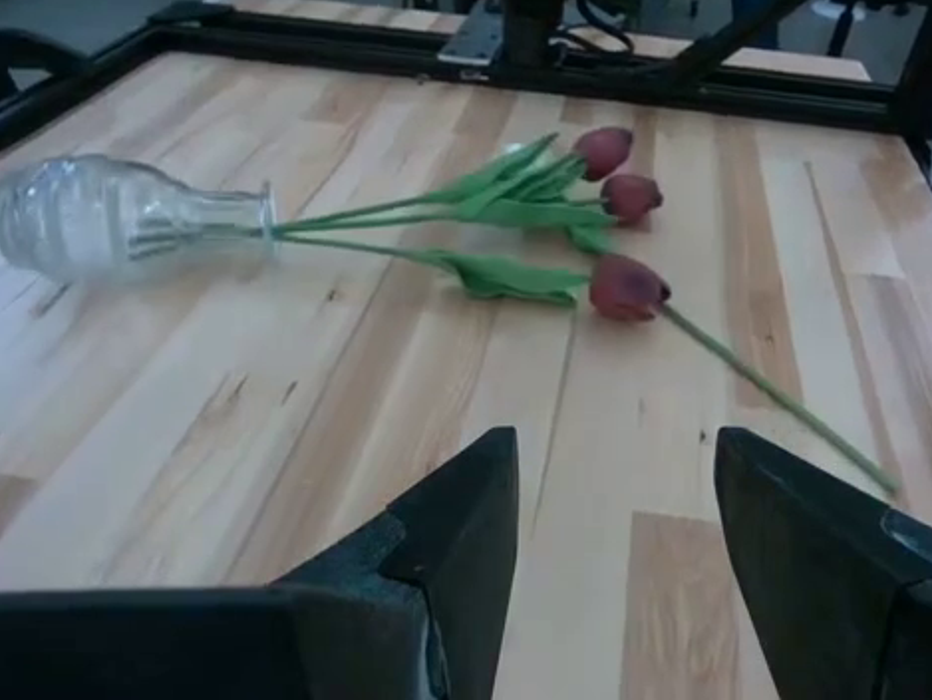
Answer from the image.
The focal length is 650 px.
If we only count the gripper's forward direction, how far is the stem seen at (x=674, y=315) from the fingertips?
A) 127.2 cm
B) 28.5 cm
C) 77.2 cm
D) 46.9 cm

B)

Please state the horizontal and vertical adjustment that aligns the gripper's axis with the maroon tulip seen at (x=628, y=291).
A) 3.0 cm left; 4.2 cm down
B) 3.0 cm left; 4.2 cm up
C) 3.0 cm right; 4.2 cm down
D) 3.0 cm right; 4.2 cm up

C)

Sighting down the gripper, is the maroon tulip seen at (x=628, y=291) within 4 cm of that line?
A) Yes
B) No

B)

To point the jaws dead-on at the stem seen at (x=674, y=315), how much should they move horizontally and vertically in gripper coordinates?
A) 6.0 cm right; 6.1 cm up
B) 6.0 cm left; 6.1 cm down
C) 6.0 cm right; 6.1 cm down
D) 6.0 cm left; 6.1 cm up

C)

